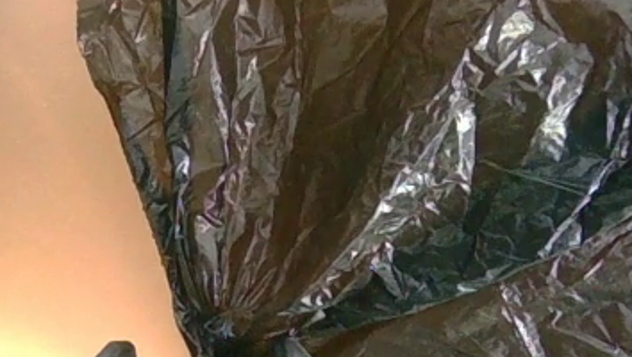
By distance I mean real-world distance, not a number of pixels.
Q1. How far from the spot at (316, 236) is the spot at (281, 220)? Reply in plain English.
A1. approx 0.7 centimetres

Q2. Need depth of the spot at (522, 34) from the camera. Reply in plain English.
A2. Depth: 13.6 centimetres.

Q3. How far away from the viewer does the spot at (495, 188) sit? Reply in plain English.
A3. Close to 13.4 centimetres.

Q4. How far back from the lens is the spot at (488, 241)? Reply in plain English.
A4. About 13.4 centimetres from the camera.

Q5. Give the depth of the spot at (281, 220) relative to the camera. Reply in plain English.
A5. Roughly 13.4 centimetres from the viewpoint.

